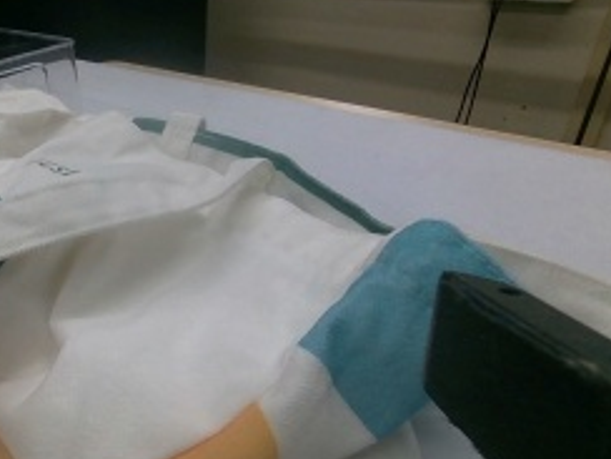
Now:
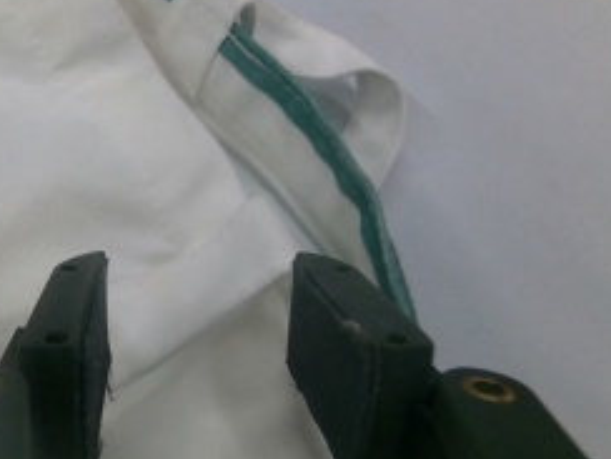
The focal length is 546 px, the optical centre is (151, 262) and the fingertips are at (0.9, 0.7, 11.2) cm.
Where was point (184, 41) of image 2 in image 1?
[174, 143]
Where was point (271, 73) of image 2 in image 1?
[224, 140]
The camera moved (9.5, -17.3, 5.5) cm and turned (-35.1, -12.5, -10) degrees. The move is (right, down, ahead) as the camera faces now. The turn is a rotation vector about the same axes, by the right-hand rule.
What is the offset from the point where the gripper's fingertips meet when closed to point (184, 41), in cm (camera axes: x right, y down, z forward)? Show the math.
Match in image 1: (174, 143)
Lens distortion: small
Without the rotation = (174, 143) rotated by (35.1, 12.5, 10) degrees = (411, -327)
Parallax in y = -327 - 41 = -368 px
Pixels from centre = -327 - 262 = -589 px
Depth = (focal length · move down - pixels from centre · move ahead) / parallax = (546 · (-17.3) - (-589) · 5.5) / (-368) = (-9445.8 - (-3239.5)) / (-368) = -6206.3 / (-368) = 16.9 cm
Right of the camera = (x - centre x) · depth / focal length = (184 - 151) · 16.9 / 546 = 1.0 cm
Down from the camera = (y - centre y) · depth / focal length = (41 - 262) · 16.9 / 546 = -6.8 cm
From the fingertips = (right, down, depth) - fingertips = (1.0, -6.8, 16.9) - (0.9, 0.7, 11.2) = (0.1, -7.5, 5.7) cm
Would the fingertips close on that exact spot? no
